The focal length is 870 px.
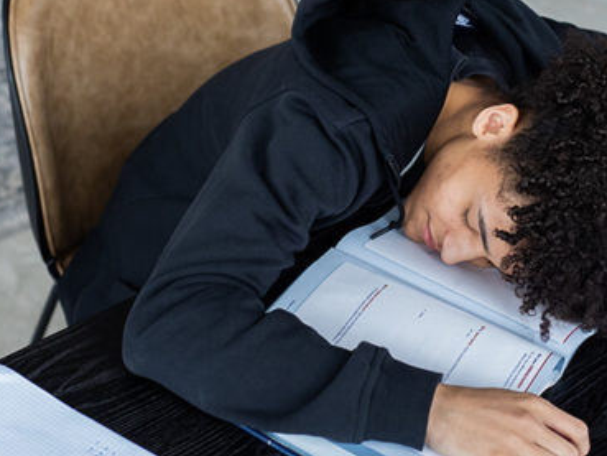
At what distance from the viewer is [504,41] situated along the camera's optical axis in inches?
41.4

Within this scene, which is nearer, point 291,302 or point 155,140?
point 291,302

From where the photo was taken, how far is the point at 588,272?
2.79 ft

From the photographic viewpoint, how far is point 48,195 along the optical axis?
4.00ft

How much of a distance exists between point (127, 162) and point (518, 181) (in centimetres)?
62

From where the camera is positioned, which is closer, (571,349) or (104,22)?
(571,349)

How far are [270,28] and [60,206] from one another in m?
0.42

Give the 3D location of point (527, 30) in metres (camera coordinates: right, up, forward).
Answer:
(0.28, 0.25, 1.08)

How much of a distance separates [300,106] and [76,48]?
17.4 inches

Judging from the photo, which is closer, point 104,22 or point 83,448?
point 83,448

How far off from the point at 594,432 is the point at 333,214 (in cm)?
35

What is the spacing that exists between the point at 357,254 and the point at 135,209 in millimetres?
351

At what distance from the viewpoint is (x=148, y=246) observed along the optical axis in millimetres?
1170

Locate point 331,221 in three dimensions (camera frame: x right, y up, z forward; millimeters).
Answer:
(32, 8, 1002)

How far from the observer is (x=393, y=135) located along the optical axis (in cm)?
92

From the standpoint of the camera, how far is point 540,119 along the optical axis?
907mm

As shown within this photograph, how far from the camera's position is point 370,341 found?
88 cm

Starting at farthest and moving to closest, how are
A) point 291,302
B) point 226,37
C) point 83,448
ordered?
1. point 226,37
2. point 291,302
3. point 83,448

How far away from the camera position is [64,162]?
1.24 meters

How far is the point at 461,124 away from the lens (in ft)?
3.41

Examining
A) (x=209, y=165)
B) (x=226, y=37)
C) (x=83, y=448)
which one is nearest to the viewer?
(x=83, y=448)

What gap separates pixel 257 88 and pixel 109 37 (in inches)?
12.5

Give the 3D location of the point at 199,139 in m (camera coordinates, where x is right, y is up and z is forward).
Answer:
(-0.14, 0.12, 1.15)
